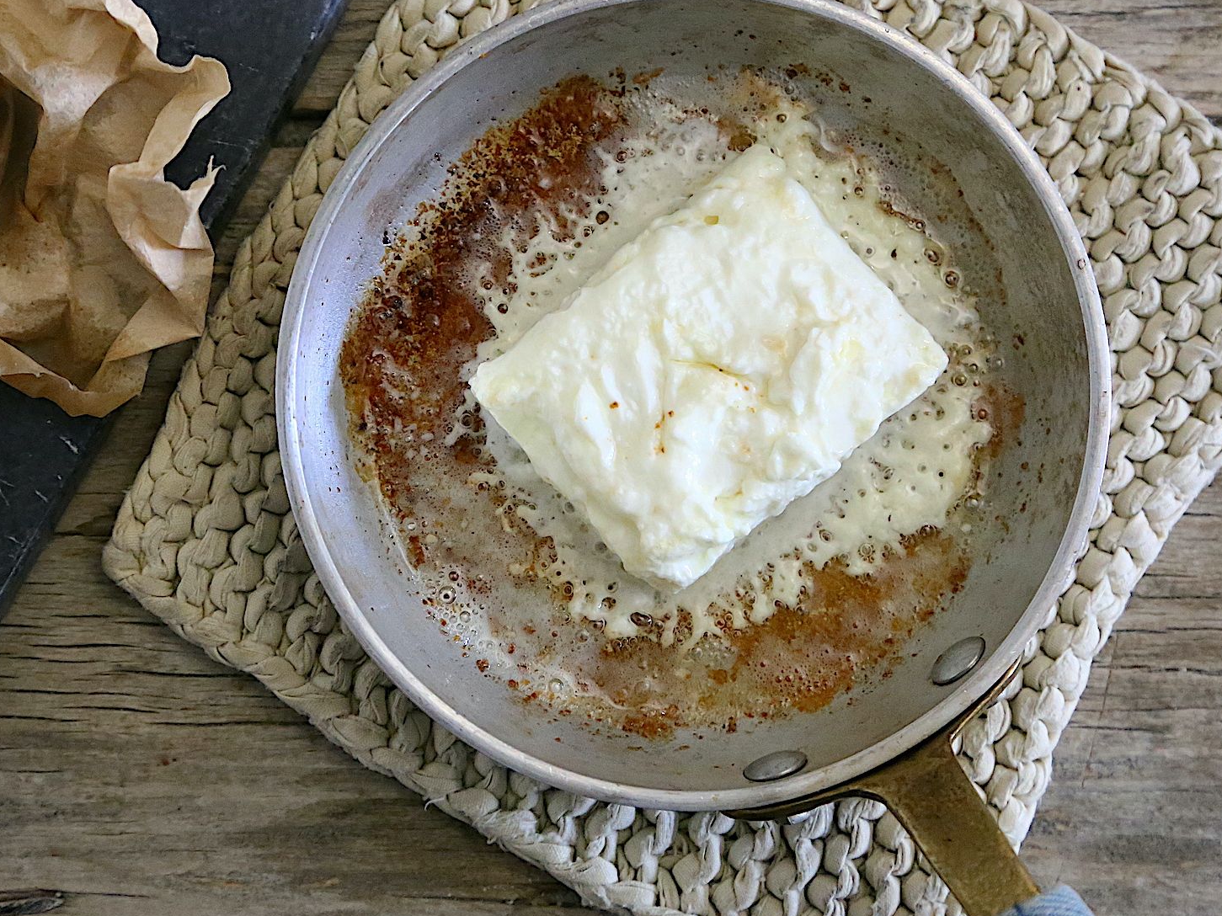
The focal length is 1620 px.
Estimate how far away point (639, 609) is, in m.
0.42
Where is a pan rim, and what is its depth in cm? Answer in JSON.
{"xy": [910, 728], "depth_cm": 37.0}
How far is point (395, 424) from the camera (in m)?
0.42
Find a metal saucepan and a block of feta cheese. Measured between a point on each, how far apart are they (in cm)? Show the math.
Metal saucepan: pixel (1021, 476), depth ~ 41.3 cm
Block of feta cheese: pixel (710, 371), depth ~ 39.6 cm
Gap in the image plane ~ 8.5 cm
Depth gap = 41.3 - 39.6 = 1.7 cm
Distance = sqrt(gap in the image plane**2 + depth gap**2) = sqrt(8.5**2 + 1.7**2) = 8.7 cm
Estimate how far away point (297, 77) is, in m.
0.43
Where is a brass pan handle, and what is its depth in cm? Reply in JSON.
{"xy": [939, 817], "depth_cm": 36.6}
